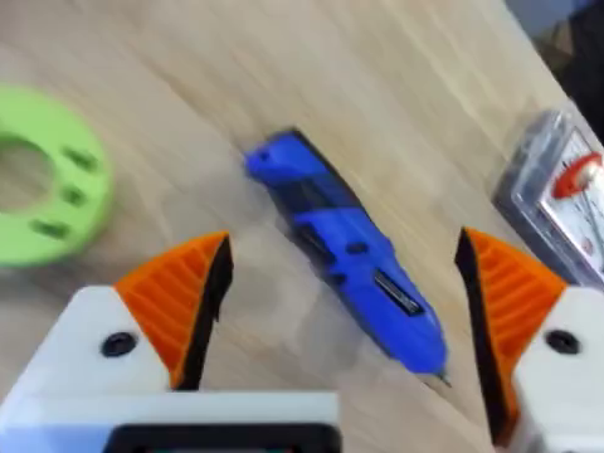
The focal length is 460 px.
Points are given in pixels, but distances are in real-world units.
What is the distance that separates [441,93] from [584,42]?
2.098 m

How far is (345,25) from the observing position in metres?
0.358

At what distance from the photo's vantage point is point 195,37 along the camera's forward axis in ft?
0.993

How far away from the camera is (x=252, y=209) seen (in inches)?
12.40

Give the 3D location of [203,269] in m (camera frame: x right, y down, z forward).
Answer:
(-0.033, 0.014, 0.156)

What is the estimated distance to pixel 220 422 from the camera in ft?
0.305

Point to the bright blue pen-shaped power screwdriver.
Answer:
[349, 271]

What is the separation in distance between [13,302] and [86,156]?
85mm

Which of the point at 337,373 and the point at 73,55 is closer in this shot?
the point at 73,55

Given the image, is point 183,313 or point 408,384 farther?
point 408,384

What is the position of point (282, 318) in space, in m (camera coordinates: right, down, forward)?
(-0.013, 0.064, 0.319)

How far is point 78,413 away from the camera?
98 mm

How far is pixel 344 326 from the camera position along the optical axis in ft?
1.116

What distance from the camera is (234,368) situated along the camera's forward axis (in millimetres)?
301

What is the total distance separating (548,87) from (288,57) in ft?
1.033

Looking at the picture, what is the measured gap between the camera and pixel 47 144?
0.244 meters

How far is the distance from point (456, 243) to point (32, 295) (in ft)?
1.028
